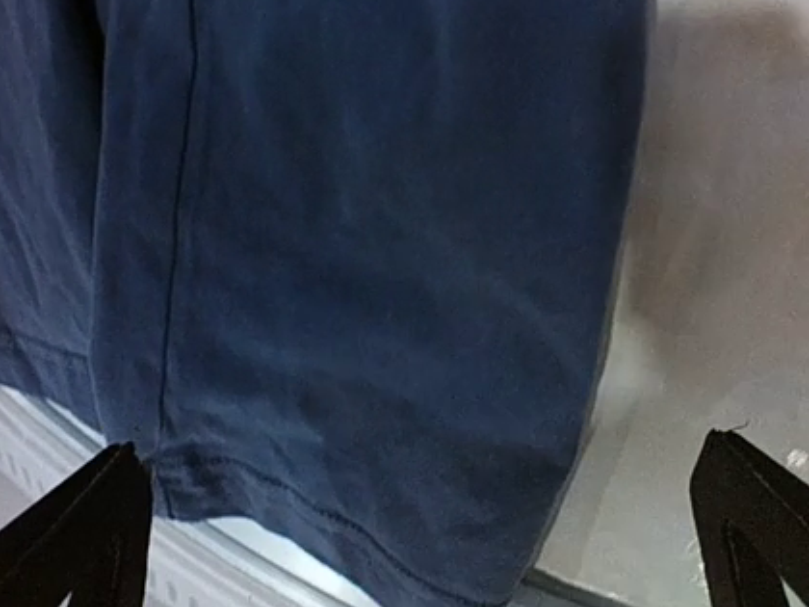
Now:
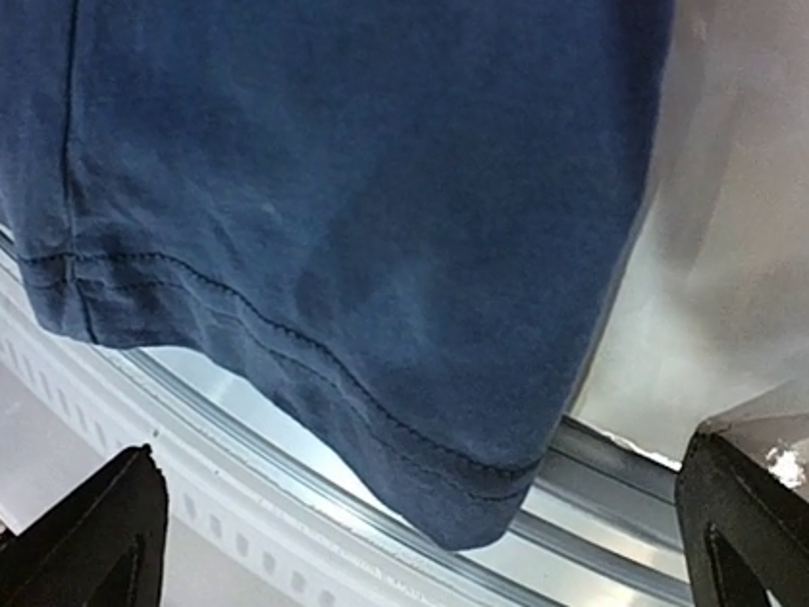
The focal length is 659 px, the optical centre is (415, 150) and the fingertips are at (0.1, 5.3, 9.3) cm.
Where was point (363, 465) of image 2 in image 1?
[387, 600]
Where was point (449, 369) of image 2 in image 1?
[452, 547]
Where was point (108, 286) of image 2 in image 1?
[186, 481]
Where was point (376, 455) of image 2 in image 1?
[398, 595]
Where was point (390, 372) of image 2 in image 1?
[411, 548]
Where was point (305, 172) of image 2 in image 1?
[351, 426]
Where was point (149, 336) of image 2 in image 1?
[214, 511]
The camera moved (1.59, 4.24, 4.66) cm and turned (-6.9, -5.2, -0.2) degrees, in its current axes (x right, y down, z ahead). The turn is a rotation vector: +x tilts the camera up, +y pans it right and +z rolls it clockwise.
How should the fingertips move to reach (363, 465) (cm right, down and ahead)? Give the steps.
Same point in image 1: (387, 600)
Lens distortion: large, but it has little effect on this depth
With the camera's turn undone = (387, 600) rotated by (6.9, 5.2, 0.2) degrees = (445, 492)
Shift in x = 445 - 363 = 82 px
Pixels from centre = 445 - 415 = 30 px
Depth = (focal length × move right - pixels from centre × move ahead) / shift = (659 × 1.59 - 30 × 4.66) / 82 = (1047.81 - 139.8) / 82 = 908.01 / 82 = 11.1 cm
Right of the camera ≈ -1.0 cm
Down from the camera ≈ 5.8 cm
Offset = (right, down, depth) - fingertips = (-1.0, 5.8, 11.1) - (0.1, 5.3, 9.3) = (-1.1, 0.5, 1.8) cm
If I closed now, would that point be between the fingertips? maybe
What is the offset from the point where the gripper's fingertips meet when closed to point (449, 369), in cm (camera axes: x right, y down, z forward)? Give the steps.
Same point in image 1: (452, 547)
Lens distortion: too large to triangulate
Depth ≈ 9.8 cm
Right of the camera = (x - centre x) × depth / focal length = (449 - 415) × 9.8 / 659 = 0.5 cm
Down from the camera = (y - centre y) × depth / focal length = (369 - 150) × 9.8 / 659 = 3.3 cm
Offset = (right, down, depth) - fingertips = (0.5, 3.3, 9.8) - (0.1, 5.3, 9.3) = (0.4, -2.0, 0.5) cm
If I closed now, would that point be between the fingertips? maybe
